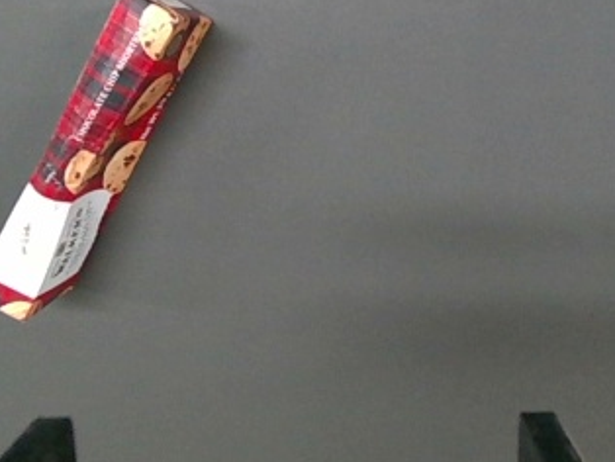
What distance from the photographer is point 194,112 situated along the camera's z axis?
0.531m

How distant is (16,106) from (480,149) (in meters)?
0.326

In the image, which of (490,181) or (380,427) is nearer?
(490,181)

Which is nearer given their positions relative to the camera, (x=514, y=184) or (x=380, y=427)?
(x=514, y=184)

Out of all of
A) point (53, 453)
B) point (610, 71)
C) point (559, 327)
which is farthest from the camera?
point (559, 327)

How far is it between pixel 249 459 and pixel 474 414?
176mm

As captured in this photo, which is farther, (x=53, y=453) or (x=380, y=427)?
(x=380, y=427)

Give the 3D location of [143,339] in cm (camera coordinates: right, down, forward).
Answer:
(-12.1, 8.0, 57.8)

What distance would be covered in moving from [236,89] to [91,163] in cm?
11.4

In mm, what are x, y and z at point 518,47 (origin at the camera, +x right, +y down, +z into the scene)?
(146, -127, 512)

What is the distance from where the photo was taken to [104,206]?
525 mm

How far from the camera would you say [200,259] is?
560mm

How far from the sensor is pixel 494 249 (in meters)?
0.549

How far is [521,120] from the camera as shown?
1.722ft

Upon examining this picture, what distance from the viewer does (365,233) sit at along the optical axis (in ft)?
1.804

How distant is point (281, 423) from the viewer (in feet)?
1.944

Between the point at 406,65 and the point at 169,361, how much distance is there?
0.918ft

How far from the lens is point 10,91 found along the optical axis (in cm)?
53.0

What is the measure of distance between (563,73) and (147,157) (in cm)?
29.8

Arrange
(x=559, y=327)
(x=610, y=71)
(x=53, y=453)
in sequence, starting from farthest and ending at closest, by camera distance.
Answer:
(x=559, y=327)
(x=610, y=71)
(x=53, y=453)

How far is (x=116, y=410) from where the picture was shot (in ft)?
1.953

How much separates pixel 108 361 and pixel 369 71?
0.289 meters

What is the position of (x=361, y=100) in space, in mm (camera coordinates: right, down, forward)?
(38, -91, 526)
